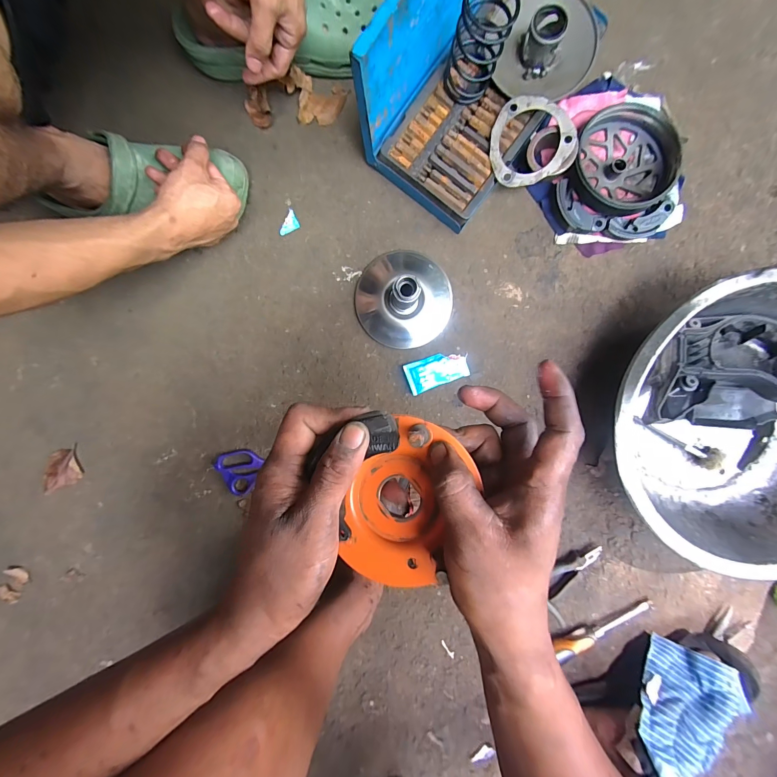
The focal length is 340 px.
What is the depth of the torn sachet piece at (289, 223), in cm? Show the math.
Opposite edges: (292, 209), (281, 236)
Actual size ≈ 4.1 cm
Apparent size = √((292 − 281)² + (236 − 209)²) = 29 px
Distance from the camera = focal length × actual size ÷ apparent size = 340 × 4.1 ÷ 29 = 48.1 cm
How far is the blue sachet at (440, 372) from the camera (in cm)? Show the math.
Opposite edges: (406, 380), (466, 360)
Actual size ≈ 9.0 cm
Apparent size = √((466 − 406)² + (380 − 360)²) = 63 px
Distance from the camera = focal length × actual size ÷ apparent size = 340 × 9.0 ÷ 63 = 48.6 cm
